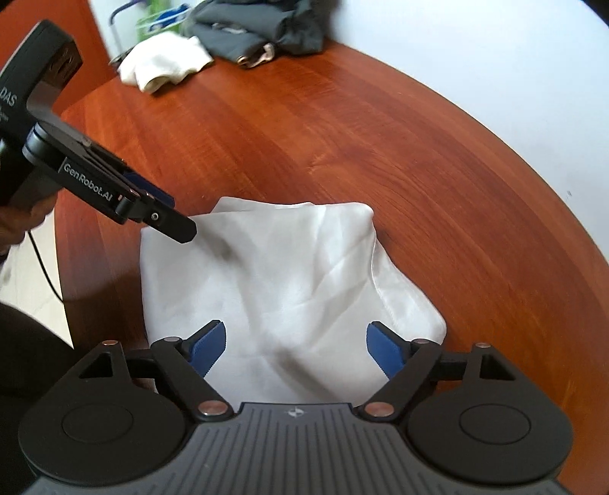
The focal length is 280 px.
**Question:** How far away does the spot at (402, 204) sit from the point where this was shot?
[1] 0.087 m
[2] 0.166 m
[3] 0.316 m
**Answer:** 3

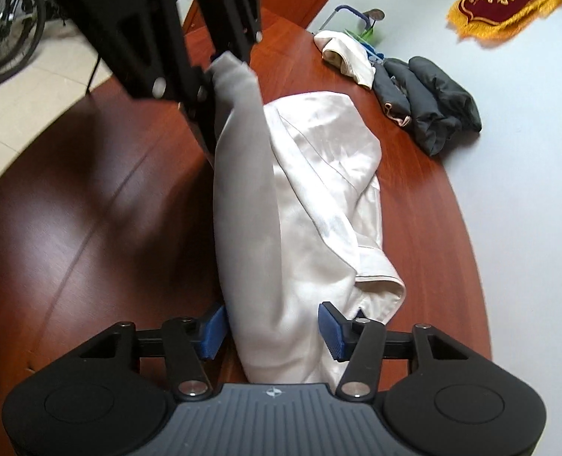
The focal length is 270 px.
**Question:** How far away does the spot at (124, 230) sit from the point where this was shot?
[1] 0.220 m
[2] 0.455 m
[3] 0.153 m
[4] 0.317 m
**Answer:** 3

